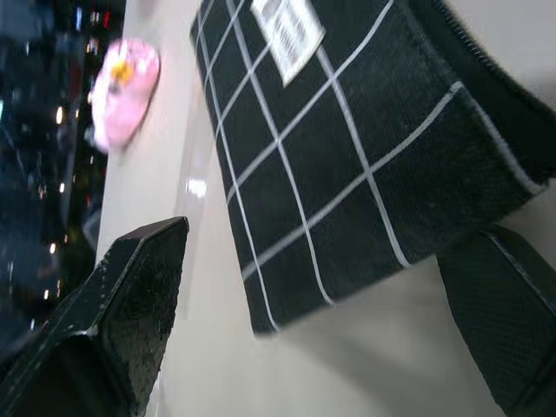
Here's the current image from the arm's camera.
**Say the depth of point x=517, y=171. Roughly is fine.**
Looks like 0.07 m.

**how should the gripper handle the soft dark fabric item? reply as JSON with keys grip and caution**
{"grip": "pinch the fabric gently between both fingers", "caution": "avoid snagging the zipper or the label"}

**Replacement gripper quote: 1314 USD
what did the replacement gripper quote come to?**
The quote came to 1314 USD.

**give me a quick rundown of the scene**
A dark checked fabric item with a zip and a white label is at the gripper, over a pale surface. A small pink item with a yellow detail sits near the far edge. Beyond the edge is a dark, blurry background with small lights.

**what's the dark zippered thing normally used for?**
holding small items

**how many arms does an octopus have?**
An octopus has eight arms.

